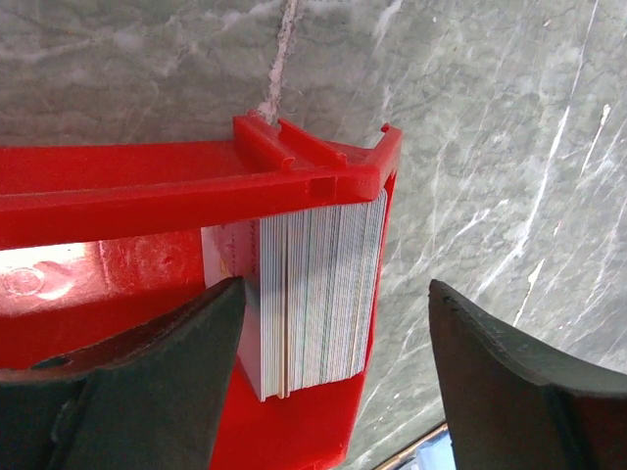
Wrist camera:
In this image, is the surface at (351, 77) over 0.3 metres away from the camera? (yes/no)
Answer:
No.
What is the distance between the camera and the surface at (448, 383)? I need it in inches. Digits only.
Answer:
4.5
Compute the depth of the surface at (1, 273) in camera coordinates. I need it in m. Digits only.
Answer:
0.162
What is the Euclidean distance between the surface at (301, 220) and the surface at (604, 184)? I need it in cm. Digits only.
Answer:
27.0
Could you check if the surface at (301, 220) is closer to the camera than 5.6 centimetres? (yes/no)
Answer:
No.
